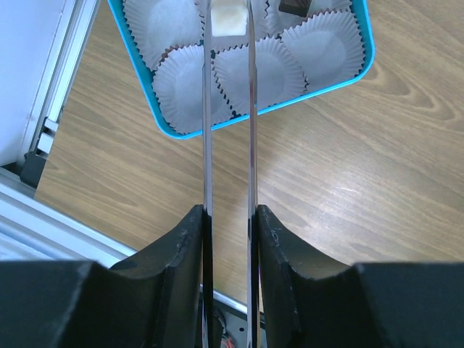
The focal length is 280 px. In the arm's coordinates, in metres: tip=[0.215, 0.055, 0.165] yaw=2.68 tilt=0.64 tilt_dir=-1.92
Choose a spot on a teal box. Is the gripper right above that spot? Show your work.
Teal box: pixel (366, 65)
Spot straight below the gripper: (244, 156)
Error right in the picture ≈ 0.098 m
Error up in the picture ≈ 0.083 m
Picture right, in the arm's axes = (cos(yaw), sin(yaw)) = (cos(2.68), sin(2.68)) = (-0.895, 0.445)
Picture up, in the arm's axes = (-sin(yaw), cos(yaw)) = (-0.445, -0.895)
Move = error right × picture right + error up × picture up = 0.098 × (-0.895, 0.445) + 0.083 × (-0.445, -0.895) = (-0.125, -0.031) m
New position = tip + move = (0.215, 0.055) + (-0.125, -0.031) = (0.090, 0.024) m
Distance to move = √((-0.125)² + (-0.031)²) = 0.129 m
Lined up (within 0.02 m)? 0.129 ≥ 0.02, so no
